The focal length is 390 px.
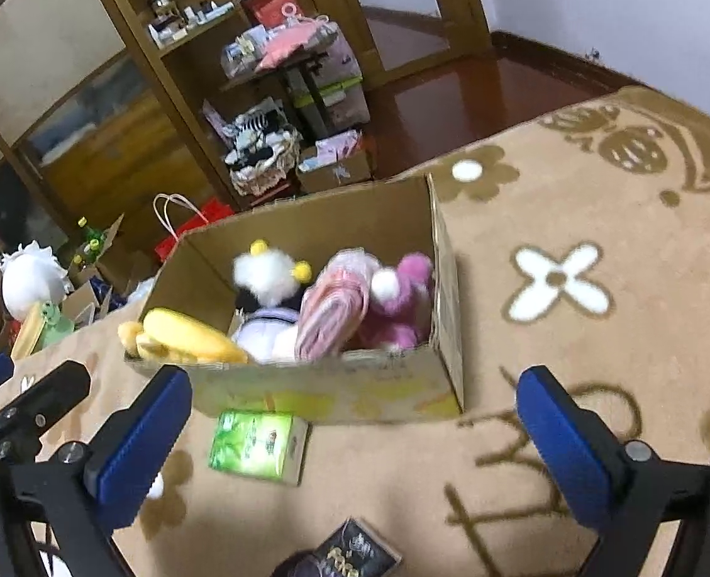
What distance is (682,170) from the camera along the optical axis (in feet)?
0.944

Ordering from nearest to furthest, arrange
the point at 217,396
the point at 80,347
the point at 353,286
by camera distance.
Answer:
the point at 353,286 < the point at 217,396 < the point at 80,347

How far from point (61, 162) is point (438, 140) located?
4.825 ft

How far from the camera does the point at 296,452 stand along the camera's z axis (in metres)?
0.270

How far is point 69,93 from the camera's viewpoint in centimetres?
92.0

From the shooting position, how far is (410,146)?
53.77 inches

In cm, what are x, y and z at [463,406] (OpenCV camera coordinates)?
(7.7, 8.4, 26.0)

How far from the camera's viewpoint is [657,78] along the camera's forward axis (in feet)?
2.898

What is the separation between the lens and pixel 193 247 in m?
0.350

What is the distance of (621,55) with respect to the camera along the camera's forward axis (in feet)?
3.250

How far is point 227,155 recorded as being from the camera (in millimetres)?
1302

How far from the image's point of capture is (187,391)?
10.4cm

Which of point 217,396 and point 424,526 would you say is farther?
point 217,396

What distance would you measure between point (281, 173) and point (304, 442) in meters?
1.080

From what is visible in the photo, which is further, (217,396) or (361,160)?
(361,160)

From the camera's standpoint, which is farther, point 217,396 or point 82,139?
point 82,139

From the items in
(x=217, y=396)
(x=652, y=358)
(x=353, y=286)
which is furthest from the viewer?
(x=217, y=396)

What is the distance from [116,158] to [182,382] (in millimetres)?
1492

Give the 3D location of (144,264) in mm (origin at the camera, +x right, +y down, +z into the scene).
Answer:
(-742, -72, 1224)

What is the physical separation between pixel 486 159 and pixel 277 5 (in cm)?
140.6

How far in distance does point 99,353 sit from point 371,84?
178.3 centimetres

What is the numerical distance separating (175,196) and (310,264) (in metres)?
1.239

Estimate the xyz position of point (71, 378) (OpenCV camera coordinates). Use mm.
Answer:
(-123, 42, 133)
